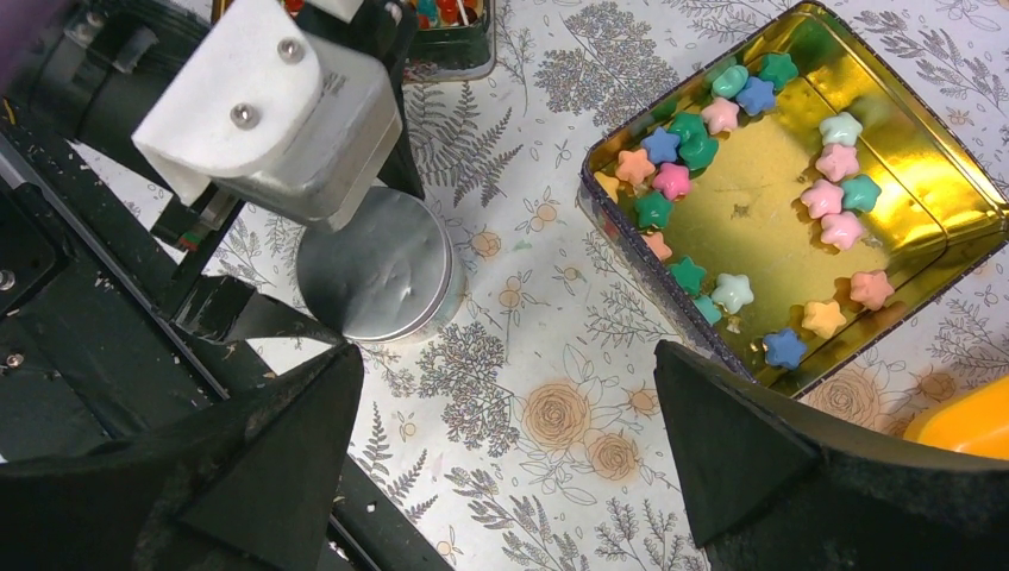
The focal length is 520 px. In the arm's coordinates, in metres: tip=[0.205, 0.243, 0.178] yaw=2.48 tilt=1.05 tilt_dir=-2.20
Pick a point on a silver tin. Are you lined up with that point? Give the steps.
Silver tin: pixel (380, 268)
Going straight down, the gripper lands at: (529, 370)
Error right in the picture ≈ -0.074 m
Error up in the picture ≈ 0.050 m
Picture right, in the arm's axes = (cos(yaw), sin(yaw)) = (cos(2.48), sin(2.48)) = (-0.789, 0.614)
Picture up, in the arm's axes = (-sin(yaw), cos(yaw)) = (-0.614, -0.789)
Move = error right × picture right + error up × picture up = -0.074 × (-0.789, 0.614) + 0.050 × (-0.614, -0.789) = (0.028, -0.085) m
Target = tip + move = (0.205, 0.243) + (0.028, -0.085) = (0.233, 0.158) m
Distance to move = √(0.028² + (-0.085)²) = 0.089 m
Lined up (within 0.02 m)? 0.089 ≥ 0.02, so no
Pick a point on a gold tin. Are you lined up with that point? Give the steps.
Gold tin: pixel (740, 228)
Going straight down, the gripper lands at: (529, 370)
Error right in the picture ≈ 0.134 m
Error up in the picture ≈ 0.085 m
Picture right, in the arm's axes = (cos(yaw), sin(yaw)) = (cos(2.48), sin(2.48)) = (-0.789, 0.614)
Picture up, in the arm's axes = (-sin(yaw), cos(yaw)) = (-0.614, -0.789)
Move = error right × picture right + error up × picture up = 0.134 × (-0.789, 0.614) + 0.085 × (-0.614, -0.789) = (-0.158, 0.015) m
Target = tip + move = (0.205, 0.243) + (-0.158, 0.015) = (0.047, 0.258) m
Distance to move = √((-0.158)² + 0.015²) = 0.159 m
Lined up (within 0.02 m)? 0.159 ≥ 0.02, so no
